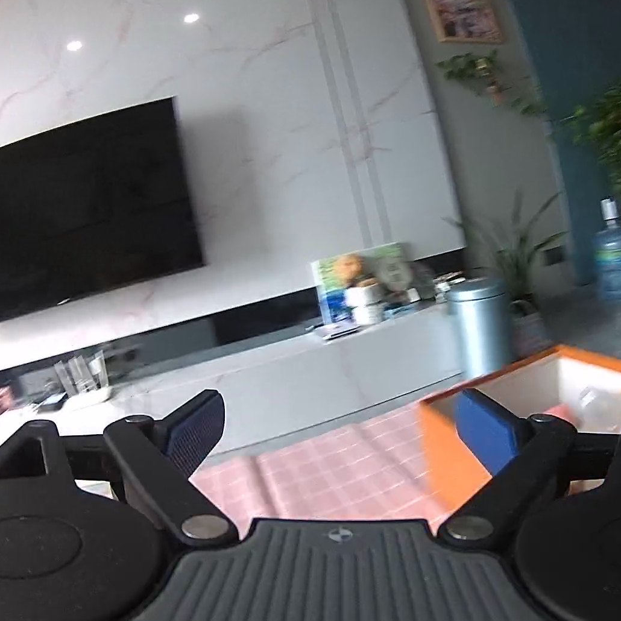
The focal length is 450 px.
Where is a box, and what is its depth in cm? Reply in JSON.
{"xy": [553, 377], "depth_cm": 54.0}
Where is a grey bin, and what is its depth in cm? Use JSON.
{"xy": [475, 301], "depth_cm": 167.3}
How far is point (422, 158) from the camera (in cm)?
209.2
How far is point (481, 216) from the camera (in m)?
2.21
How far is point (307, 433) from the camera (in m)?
1.70
